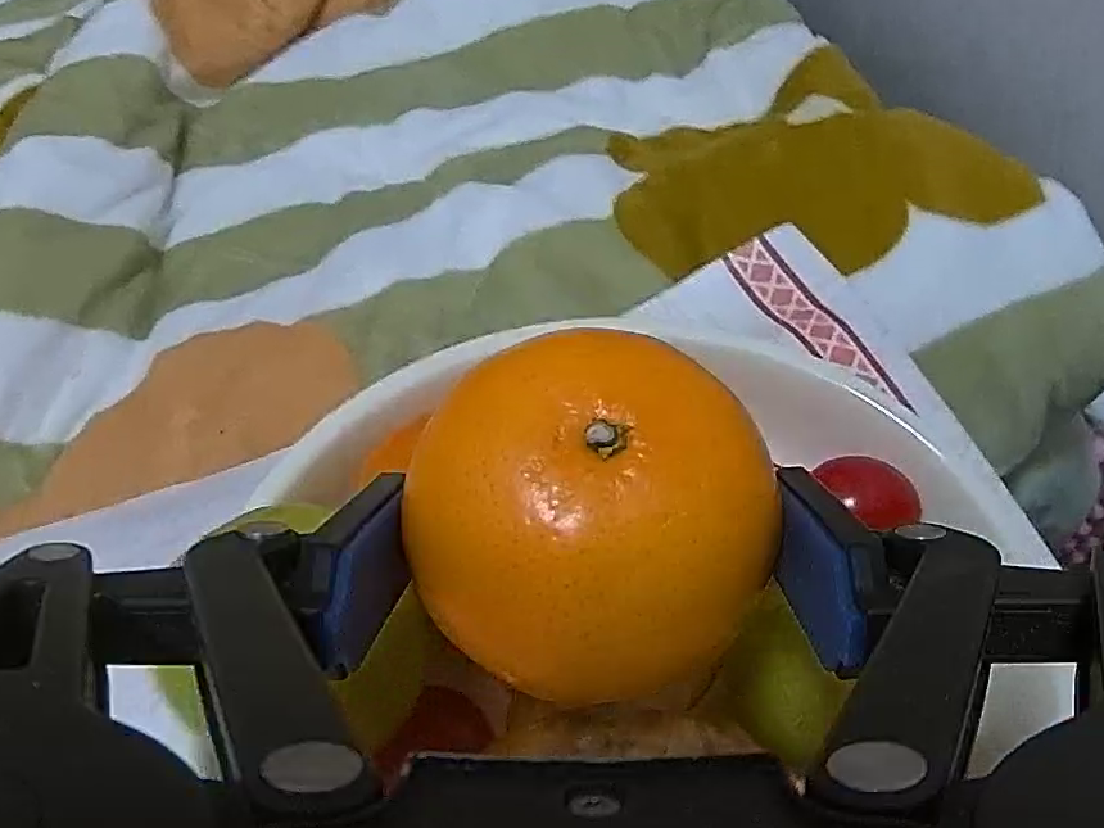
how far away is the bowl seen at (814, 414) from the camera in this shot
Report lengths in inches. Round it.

10 in.

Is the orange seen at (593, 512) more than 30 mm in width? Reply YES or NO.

YES.

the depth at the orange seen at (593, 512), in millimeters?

120 mm.

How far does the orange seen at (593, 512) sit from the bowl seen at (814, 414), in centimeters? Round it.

14 cm.

